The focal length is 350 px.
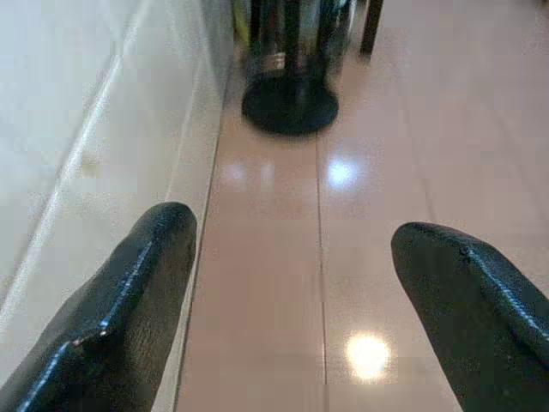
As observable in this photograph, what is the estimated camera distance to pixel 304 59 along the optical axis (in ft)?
3.443

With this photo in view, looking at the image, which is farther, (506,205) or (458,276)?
(506,205)

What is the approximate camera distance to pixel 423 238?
0.288 ft

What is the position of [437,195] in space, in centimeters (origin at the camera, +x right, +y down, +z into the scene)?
(40.6, -2.6, 89.6)

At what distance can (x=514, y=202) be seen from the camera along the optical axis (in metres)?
0.881

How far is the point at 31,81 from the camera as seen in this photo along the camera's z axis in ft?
0.895

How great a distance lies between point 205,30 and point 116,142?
54.9 cm

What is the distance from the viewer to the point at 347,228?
2.840 feet

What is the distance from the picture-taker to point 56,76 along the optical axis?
30.2cm

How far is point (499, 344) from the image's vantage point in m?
0.061

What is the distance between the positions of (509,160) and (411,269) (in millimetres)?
1039

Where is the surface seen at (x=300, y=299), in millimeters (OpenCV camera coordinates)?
(50, 212, 795)

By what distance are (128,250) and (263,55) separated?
1.101 m

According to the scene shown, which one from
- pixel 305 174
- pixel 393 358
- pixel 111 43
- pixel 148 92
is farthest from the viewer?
pixel 305 174

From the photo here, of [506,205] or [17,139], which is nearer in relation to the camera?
[17,139]

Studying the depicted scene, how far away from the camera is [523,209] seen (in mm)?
874

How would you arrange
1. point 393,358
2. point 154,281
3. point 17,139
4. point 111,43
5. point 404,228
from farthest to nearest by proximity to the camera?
point 393,358 → point 111,43 → point 17,139 → point 404,228 → point 154,281

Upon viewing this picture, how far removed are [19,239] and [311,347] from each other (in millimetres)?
613

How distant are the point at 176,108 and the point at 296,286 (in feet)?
1.511

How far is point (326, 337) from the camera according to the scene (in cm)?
75.1

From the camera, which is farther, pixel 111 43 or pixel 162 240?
pixel 111 43

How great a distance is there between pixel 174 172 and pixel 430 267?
574 mm

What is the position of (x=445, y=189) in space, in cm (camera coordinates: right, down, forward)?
(43.0, -4.1, 90.4)
